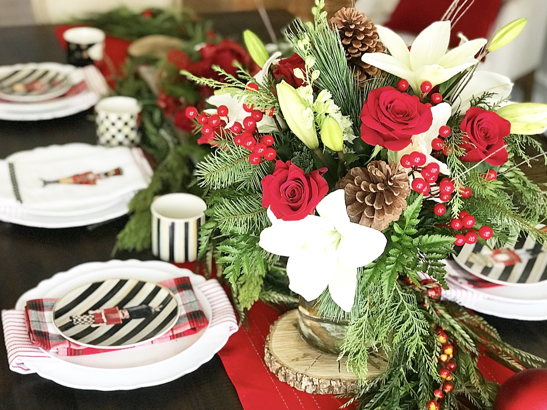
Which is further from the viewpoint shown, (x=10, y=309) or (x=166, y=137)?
(x=166, y=137)

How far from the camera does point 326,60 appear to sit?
0.60 m

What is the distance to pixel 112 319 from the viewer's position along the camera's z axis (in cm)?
77

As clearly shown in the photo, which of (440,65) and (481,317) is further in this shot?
(481,317)

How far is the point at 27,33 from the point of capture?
1.77 meters

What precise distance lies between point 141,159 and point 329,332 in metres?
0.59

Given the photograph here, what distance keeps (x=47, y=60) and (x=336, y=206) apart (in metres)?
1.33

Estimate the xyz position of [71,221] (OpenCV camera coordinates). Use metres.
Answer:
(-0.34, 0.03, 0.99)

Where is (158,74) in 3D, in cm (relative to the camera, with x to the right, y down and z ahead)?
(-26, -30, 131)

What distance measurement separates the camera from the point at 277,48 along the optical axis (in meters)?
1.33

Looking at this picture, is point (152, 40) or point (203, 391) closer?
point (203, 391)

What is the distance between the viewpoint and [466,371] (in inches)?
27.7

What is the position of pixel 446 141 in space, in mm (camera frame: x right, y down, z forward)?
(175, -65, 589)

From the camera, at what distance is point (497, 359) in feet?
2.45

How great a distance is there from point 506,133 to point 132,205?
0.66 metres

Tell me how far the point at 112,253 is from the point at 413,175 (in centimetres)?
55

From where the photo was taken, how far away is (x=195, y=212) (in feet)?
3.10

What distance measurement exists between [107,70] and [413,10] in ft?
4.10

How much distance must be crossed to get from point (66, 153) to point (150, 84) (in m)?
0.31

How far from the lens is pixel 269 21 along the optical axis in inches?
77.3

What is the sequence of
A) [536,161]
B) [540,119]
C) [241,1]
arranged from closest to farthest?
[540,119]
[536,161]
[241,1]

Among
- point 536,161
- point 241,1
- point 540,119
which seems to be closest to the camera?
point 540,119

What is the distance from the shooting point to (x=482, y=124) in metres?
0.55
